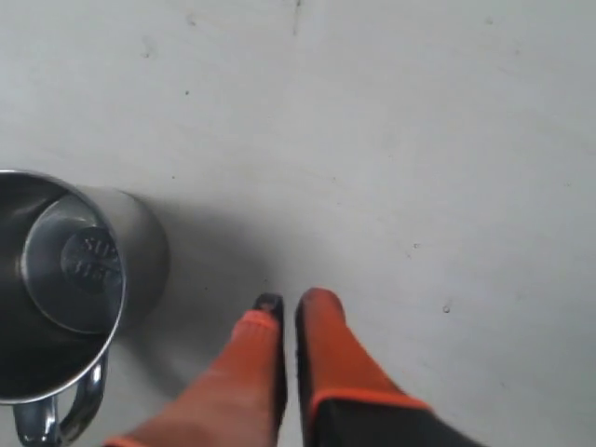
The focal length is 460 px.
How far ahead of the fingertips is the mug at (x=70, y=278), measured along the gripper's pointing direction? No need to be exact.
Close to 111 millimetres.
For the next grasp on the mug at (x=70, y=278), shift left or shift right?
It's left for the mug at (x=70, y=278).
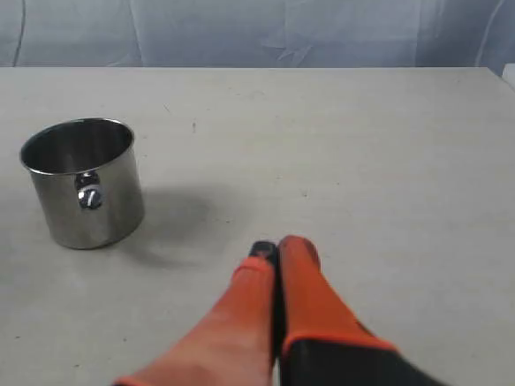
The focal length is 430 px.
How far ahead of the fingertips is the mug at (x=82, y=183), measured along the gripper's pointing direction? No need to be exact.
Close to 190 millimetres.
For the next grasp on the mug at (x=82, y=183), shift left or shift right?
It's left for the mug at (x=82, y=183).
